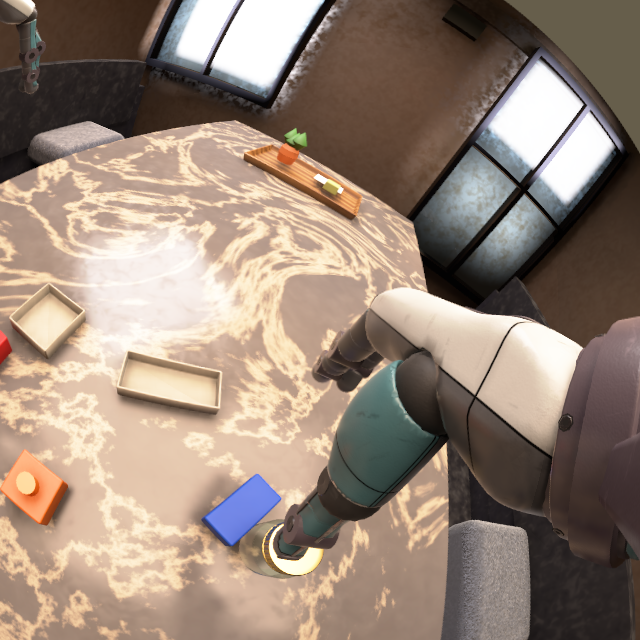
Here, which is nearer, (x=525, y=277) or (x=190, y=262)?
(x=190, y=262)

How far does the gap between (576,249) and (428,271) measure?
1.309 metres

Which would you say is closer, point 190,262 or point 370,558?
point 370,558

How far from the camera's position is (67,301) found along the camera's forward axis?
34.0 cm

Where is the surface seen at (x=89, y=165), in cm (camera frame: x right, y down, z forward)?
(-61.7, -41.4, 57.4)

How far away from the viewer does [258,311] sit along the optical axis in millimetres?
558

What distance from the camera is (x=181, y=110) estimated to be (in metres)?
1.941

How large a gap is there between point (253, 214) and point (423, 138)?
171.4cm

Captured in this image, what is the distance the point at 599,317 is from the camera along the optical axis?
4.447 feet

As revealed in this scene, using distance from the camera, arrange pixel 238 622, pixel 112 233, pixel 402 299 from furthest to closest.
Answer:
pixel 112 233 → pixel 238 622 → pixel 402 299

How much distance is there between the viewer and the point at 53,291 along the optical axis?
1.103ft

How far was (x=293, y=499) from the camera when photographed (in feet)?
1.168

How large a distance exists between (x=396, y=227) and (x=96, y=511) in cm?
146.5

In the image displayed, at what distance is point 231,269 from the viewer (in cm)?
59.6

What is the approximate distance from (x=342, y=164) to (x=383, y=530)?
88.60 inches

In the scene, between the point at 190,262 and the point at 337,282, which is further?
the point at 337,282

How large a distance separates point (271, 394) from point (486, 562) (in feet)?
2.509

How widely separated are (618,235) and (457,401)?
2512 mm

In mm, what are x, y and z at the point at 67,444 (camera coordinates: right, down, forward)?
(-295, 146, 248)

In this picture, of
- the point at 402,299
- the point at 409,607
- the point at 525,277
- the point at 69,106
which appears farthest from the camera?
the point at 525,277

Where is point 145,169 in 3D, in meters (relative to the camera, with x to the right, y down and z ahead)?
(-0.490, -0.423, 0.684)

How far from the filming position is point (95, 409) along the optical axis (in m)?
0.296

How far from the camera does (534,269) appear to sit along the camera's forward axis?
7.092 ft
